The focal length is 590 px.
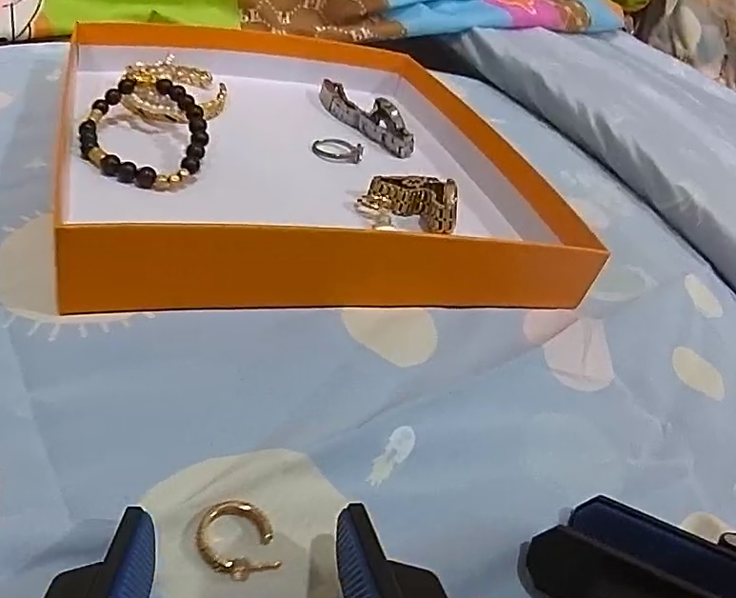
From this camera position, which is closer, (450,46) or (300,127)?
(300,127)

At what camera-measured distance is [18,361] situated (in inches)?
5.44

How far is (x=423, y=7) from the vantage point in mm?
474

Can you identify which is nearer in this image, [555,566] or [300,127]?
[555,566]

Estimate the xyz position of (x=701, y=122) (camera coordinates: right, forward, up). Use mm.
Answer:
(397, 585, 211)

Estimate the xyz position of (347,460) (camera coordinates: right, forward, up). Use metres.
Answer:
(-0.005, 0.151, -0.042)

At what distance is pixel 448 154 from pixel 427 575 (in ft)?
0.876

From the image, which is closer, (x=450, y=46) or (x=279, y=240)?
(x=279, y=240)

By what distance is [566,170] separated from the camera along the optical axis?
0.380 metres

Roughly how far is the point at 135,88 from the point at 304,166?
8.6cm

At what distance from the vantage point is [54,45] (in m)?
0.305

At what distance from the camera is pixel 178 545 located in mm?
118

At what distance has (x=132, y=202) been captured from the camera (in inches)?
8.08

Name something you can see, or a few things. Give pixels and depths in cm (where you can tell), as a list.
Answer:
- silver ring [336,149]
- black bead bracelet [144,135]
- orange tray [320,297]: 18.8 cm
- gold hoop earring [234,540]

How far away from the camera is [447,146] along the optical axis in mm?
326

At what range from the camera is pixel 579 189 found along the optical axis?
36.1cm

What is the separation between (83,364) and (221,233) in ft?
0.173

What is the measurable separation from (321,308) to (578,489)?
0.102 m
